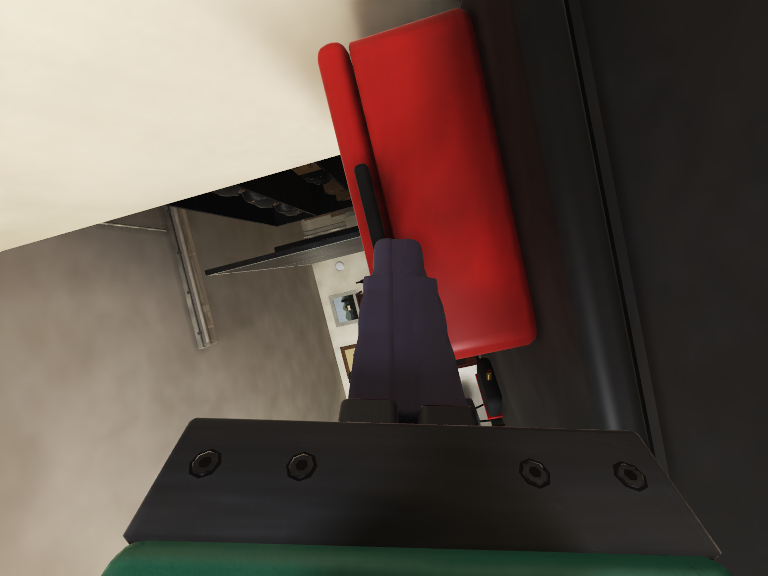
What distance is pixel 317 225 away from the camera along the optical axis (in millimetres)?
6279

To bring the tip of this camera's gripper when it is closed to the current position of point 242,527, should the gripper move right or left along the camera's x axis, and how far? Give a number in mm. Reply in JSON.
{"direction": "left", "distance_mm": 26}

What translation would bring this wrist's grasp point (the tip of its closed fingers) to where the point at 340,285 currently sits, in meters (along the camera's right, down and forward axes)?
(-0.803, -0.030, 6.183)

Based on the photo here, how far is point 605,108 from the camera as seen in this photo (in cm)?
14.9

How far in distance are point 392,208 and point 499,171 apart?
6.3 cm

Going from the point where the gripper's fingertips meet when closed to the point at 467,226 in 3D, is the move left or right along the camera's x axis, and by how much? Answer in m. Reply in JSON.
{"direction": "right", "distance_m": 0.041}

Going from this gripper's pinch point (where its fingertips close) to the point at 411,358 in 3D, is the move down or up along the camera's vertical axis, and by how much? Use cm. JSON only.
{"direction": "down", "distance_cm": 3.5}

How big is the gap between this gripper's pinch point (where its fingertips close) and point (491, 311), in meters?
0.07

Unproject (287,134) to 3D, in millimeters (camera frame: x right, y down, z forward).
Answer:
(-119, -189, 427)

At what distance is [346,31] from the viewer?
10.57 inches

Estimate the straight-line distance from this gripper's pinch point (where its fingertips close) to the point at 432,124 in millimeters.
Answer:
82

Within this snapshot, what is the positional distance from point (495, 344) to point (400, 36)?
0.595 ft

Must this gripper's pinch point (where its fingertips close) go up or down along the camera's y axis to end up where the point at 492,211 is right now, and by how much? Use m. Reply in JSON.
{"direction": "up", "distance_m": 0.027}

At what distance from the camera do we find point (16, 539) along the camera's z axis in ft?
4.79

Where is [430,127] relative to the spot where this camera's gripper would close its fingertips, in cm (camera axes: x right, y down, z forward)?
(2.0, -7.4, 2.6)

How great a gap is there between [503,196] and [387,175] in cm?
6.6

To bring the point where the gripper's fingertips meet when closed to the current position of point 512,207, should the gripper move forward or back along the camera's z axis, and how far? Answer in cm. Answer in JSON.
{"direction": "forward", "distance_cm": 3.2}

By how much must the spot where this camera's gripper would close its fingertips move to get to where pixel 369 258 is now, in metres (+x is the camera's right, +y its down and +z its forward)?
(-0.015, -0.002, 0.039)

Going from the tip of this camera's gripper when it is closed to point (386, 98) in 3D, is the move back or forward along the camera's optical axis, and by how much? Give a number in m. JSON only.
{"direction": "forward", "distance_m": 0.027}

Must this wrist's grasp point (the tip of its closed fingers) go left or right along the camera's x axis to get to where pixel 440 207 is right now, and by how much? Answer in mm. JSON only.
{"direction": "right", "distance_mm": 26}
